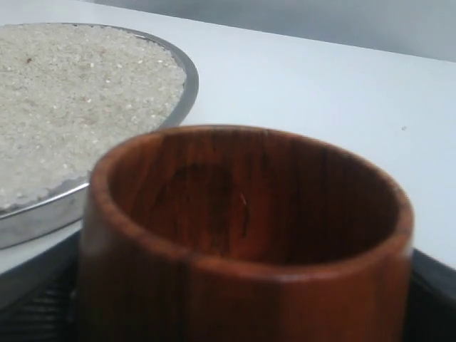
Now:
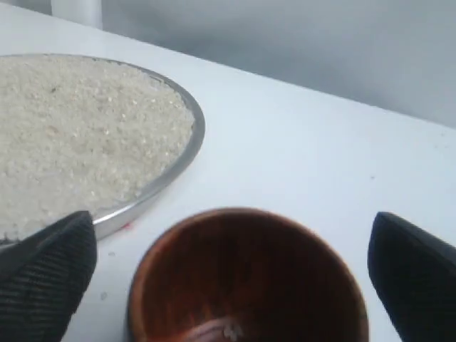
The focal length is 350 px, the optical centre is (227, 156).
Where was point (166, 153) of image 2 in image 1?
[153, 115]
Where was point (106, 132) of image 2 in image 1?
[88, 101]
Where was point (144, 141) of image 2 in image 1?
[129, 106]
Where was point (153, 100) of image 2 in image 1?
[140, 61]
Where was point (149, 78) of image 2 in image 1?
[135, 38]
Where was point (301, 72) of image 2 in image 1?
[313, 25]
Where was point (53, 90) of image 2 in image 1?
[29, 60]
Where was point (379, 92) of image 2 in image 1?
[403, 37]
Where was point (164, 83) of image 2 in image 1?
[152, 41]
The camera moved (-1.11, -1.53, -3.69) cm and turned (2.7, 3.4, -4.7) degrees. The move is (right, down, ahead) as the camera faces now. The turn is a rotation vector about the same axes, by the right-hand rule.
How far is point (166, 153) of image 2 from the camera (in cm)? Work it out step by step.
Match in image 1: (153, 115)
Lens distortion: small
Without the rotation = (153, 115) rotated by (-2.7, -3.4, 4.7) degrees = (134, 124)
Parallax in x = 134 − 166 = -32 px
Pixels from centre = 134 − 227 = -93 px
Depth = (focal length × move right − pixels from centre × move ahead) ÷ parallax = (350 × (-1.11) − (-93) × (-3.69)) ÷ (-32) = (-388.5 − 343.17) ÷ (-32) = -731.67 ÷ (-32) = 22.9 cm
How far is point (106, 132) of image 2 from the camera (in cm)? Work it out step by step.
Match in image 1: (88, 101)
Lens distortion: small
Without the rotation = (88, 101) rotated by (-2.7, -3.4, 4.7) degrees = (69, 104)
Parallax in x = 69 − 106 = -37 px
Pixels from centre = 69 − 227 = -158 px
Depth = (focal length × move right − pixels from centre × move ahead) ÷ parallax = (350 × (-1.11) − (-158) × (-3.69)) ÷ (-37) = (-388.5 − 583.02) ÷ (-37) = -971.52 ÷ (-37) = 26.3 cm
